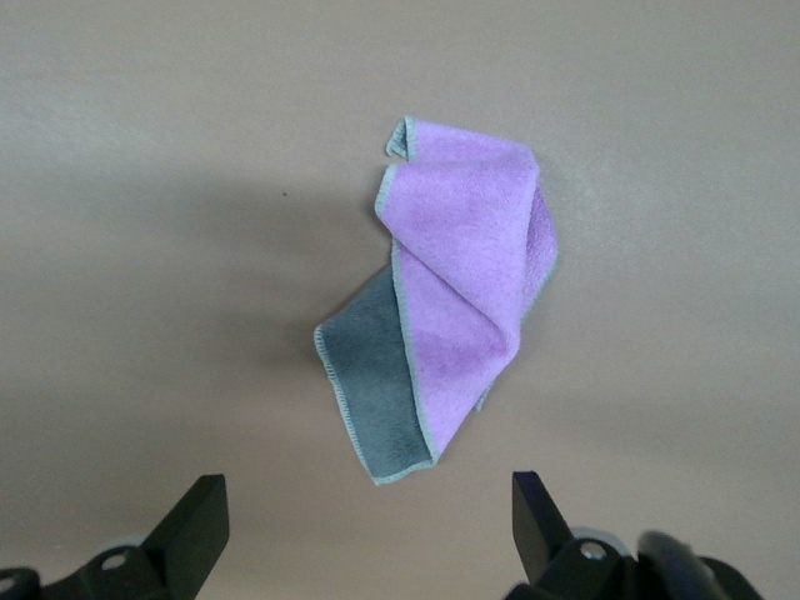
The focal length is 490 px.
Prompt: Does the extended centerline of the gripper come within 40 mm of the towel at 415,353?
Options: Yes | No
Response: Yes

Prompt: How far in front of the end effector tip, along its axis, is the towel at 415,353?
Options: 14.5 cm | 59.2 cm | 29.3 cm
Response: 14.5 cm

